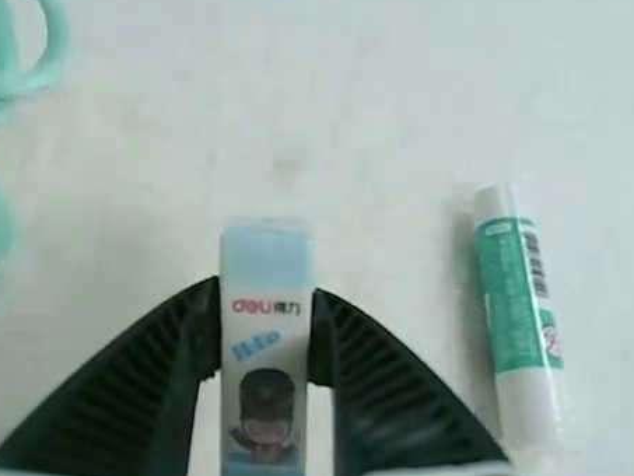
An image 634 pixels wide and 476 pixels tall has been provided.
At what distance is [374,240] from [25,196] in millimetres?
115

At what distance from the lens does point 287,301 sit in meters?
0.122

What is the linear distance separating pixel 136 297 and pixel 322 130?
91mm

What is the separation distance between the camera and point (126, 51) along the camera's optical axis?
0.753 feet

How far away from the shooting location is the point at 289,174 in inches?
8.69

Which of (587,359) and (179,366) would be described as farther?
(587,359)

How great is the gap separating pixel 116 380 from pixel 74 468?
19mm

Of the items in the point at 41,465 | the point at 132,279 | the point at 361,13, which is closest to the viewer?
the point at 41,465

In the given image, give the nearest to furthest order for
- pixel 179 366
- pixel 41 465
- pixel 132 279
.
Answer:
pixel 41 465
pixel 179 366
pixel 132 279

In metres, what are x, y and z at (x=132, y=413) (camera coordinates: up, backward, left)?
(-0.025, -0.092, 0.027)

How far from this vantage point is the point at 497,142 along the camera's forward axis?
24.5cm

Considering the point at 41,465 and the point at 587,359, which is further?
the point at 587,359

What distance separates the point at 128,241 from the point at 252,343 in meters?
0.091

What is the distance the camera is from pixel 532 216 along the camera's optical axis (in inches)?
9.18

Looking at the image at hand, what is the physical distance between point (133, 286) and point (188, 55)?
0.309 ft

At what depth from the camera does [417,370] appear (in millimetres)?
104

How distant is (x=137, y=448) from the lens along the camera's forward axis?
86 millimetres

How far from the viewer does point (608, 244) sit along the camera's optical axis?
0.234 m

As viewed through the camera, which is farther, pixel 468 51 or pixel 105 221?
pixel 468 51

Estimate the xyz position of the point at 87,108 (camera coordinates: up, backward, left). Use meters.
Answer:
(0.045, -0.216, 0.080)

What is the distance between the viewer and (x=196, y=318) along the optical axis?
0.118 m

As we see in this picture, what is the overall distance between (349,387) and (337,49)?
180mm

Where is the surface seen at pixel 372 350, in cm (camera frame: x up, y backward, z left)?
(-1.9, -10.9, -0.9)
